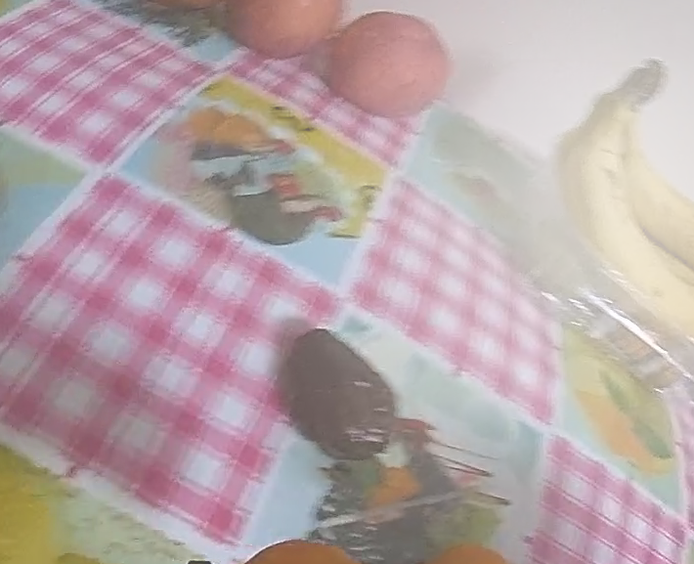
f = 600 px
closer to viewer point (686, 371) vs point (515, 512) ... point (515, 512)
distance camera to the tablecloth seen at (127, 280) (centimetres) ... 22.7
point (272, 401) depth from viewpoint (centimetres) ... 22.5
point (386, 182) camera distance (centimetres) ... 34.5
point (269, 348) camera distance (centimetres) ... 23.8
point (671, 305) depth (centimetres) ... 32.2
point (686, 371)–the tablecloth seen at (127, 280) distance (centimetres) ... 32.4
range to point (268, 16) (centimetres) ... 35.2
